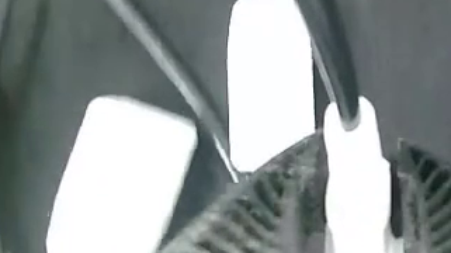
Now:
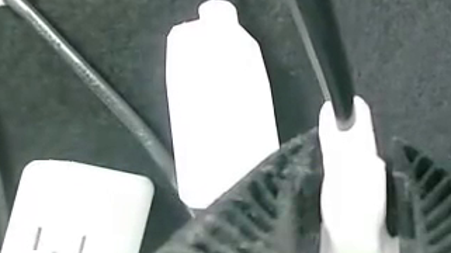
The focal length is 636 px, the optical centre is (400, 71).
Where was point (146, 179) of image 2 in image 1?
[193, 123]
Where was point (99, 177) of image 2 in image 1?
[155, 122]
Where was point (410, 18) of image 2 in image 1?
[446, 16]
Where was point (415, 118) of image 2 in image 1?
[436, 106]
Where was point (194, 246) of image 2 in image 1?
on the gripper
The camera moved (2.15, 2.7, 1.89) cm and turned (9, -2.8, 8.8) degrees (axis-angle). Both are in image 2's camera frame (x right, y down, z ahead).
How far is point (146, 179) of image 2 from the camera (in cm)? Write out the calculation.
In image 1: (193, 123)
Lens distortion: small
Without the rotation = (193, 123) rotated by (-9, 2.8, -8.8) degrees = (240, 253)
Disparity in x = 240 − 146 = 94 px
Pixels from centre = 240 − 400 = -160 px
Depth = (focal length × move right − pixels from centre × move ahead) / disparity = (636 × 2.15 − (-160) × 1.89) / 94 = (1367.4 − (-302.4)) / 94 = 1669.8 / 94 = 17.8 cm
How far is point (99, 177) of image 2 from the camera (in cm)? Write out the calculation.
In image 1: (155, 122)
Lens distortion: small
Without the rotation = (155, 122) rotated by (-9, 2.8, -8.8) degrees = (202, 258)
Disparity in x = 202 − 99 = 103 px
Pixels from centre = 202 − 400 = -198 px
Depth = (focal length × move right − pixels from centre × move ahead) / disparity = (636 × 2.15 − (-198) × 1.89) / 103 = (1367.4 − (-374.22)) / 103 = 1741.62 / 103 = 16.9 cm
